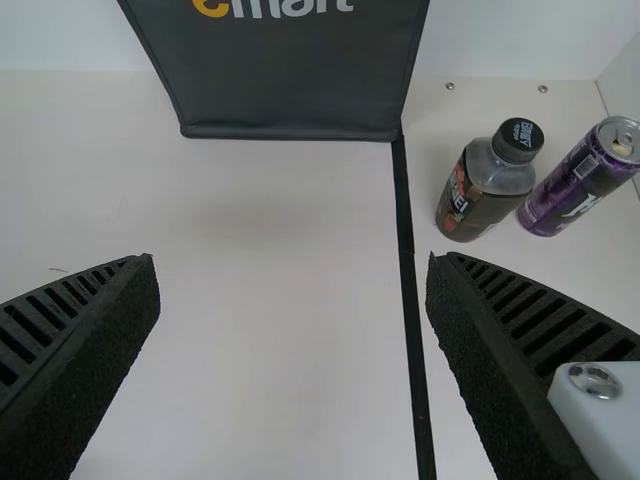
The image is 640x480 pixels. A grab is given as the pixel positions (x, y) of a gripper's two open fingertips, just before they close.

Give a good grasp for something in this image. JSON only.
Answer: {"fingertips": [[478, 134], [539, 167]]}

